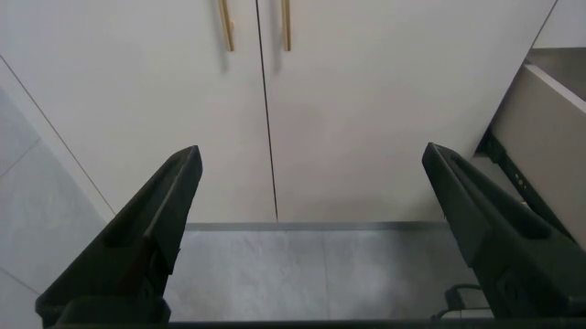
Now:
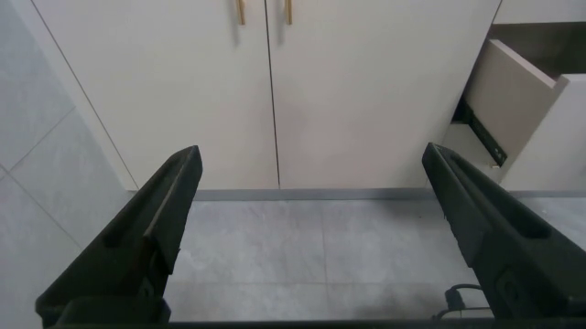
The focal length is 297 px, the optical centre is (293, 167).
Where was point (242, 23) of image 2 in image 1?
[230, 49]
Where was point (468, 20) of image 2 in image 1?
[503, 44]
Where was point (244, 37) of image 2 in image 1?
[234, 62]
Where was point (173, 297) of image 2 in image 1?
out of view
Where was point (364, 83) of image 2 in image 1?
[376, 114]
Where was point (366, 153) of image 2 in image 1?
[375, 186]
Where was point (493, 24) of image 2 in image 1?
[532, 47]
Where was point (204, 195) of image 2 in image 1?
[194, 226]
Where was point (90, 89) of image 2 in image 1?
[55, 120]
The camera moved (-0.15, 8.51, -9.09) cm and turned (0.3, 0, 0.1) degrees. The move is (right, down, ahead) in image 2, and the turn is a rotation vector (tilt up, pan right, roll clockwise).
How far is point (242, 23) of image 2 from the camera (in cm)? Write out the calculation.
Same point in image 1: (230, 49)
Lens distortion: small
Without the rotation = (230, 49) rotated by (-0.3, 0, -0.1) degrees = (230, 51)
Disparity in y = 51 - 23 = 28 px
Pixels from centre = 51 - 167 = -116 px
Depth = (focal length * move down - pixels from centre * move ahead) / disparity = (297 * 8.51 - (-116) * (-9.09)) / 28 = (2527.47 - 1054.44) / 28 = 1473.03 / 28 = 52.6 cm
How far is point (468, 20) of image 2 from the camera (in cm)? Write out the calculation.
Same point in image 1: (503, 44)
Lens distortion: small
Without the rotation = (503, 44) rotated by (-0.3, 0, -0.1) degrees = (502, 45)
Disparity in x = 502 - 468 = 34 px
Pixels from centre = 502 - 293 = 209 px
Depth = (focal length * move right - pixels from centre * move ahead) / disparity = (297 * (-0.15) - 209 * (-9.09)) / 34 = (-44.55 - (-1899.81)) / 34 = 1855.26 / 34 = 54.6 cm
